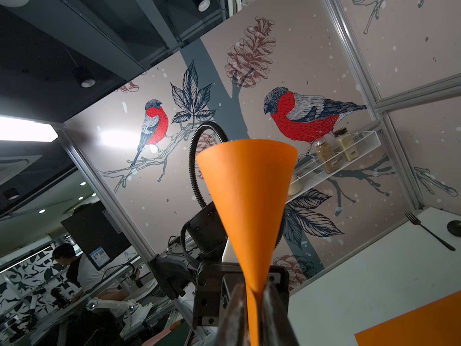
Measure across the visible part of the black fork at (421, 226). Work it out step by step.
Actual size ≈ 20.0 cm
Opposite edges: (405, 213), (452, 250)
Size in pixels = sqrt((452 - 405)^2 + (250 - 213)^2) = 60 px
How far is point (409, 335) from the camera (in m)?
0.471
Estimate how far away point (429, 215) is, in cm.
74.2
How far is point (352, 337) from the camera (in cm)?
53.4
